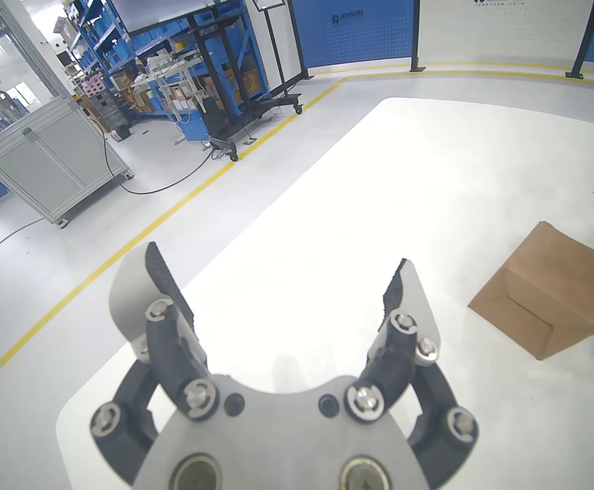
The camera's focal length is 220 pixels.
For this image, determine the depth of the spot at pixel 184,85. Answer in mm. 2258 mm
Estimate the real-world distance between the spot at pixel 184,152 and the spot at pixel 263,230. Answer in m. 2.707 m
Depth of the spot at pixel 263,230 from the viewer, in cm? 39.9 cm
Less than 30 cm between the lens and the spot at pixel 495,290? yes
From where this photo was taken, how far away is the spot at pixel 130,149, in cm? 338.4 cm
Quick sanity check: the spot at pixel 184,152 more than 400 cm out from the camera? no
